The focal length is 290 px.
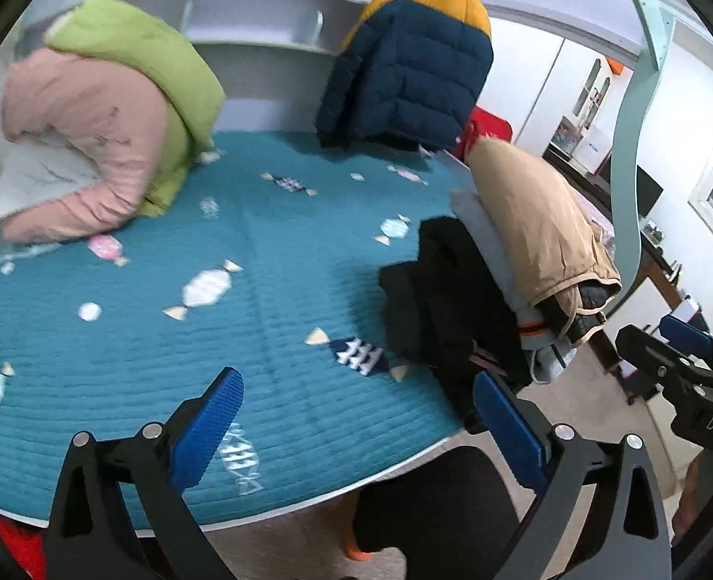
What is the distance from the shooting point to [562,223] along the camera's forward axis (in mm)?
274

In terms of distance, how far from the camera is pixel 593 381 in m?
1.25

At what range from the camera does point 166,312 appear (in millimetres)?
388

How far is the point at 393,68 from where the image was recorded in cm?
70.1

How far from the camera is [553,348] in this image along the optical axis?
1.026 ft

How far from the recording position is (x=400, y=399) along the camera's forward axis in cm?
41.5

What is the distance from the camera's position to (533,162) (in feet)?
1.09

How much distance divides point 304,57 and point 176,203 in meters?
0.75

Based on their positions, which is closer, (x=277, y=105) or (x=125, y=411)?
(x=125, y=411)

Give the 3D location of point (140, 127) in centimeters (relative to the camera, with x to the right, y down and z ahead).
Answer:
(-41.1, -30.8, 37.0)

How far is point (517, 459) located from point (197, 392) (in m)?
0.38

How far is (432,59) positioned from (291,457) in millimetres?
1101

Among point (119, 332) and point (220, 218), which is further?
point (220, 218)

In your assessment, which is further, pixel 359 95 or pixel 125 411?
pixel 359 95

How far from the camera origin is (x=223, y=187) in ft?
2.16

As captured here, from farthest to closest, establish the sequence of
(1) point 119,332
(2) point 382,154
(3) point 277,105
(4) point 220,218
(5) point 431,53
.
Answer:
1. (2) point 382,154
2. (3) point 277,105
3. (5) point 431,53
4. (4) point 220,218
5. (1) point 119,332

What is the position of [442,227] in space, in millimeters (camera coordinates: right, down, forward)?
(132, -96, 428)

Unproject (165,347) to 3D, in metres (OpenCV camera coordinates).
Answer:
(-0.276, 0.083, 0.350)

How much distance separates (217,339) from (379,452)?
28.1 centimetres

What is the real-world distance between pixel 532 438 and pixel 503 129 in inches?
73.03

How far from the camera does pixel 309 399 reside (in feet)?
1.23

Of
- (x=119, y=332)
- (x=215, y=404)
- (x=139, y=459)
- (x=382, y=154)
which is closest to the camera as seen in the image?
(x=139, y=459)

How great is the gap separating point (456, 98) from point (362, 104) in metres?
0.36
